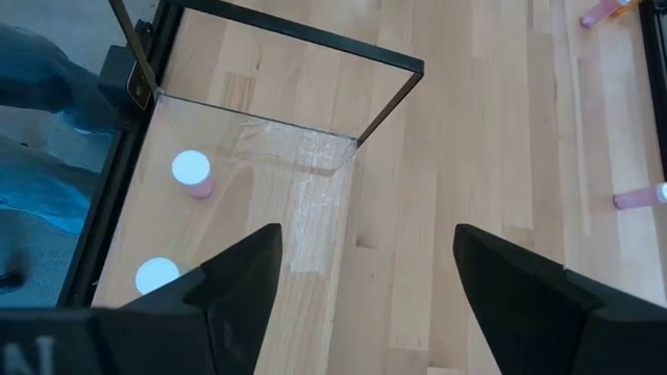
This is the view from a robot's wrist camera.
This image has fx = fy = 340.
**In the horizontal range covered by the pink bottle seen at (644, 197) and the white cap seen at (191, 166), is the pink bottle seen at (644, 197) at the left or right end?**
Right.

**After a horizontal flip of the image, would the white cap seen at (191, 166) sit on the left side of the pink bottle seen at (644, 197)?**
No.

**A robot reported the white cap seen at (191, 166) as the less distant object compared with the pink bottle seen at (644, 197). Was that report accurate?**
Yes.

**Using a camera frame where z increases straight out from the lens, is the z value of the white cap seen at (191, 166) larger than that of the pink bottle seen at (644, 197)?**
No.

